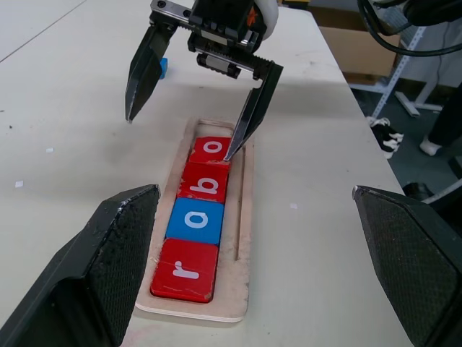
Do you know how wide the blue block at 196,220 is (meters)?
0.031 m.
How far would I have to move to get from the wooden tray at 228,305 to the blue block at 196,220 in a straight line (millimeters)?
53 mm.
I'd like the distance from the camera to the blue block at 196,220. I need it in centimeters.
17.6 cm.
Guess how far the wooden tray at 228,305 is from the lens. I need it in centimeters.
14.8 cm.
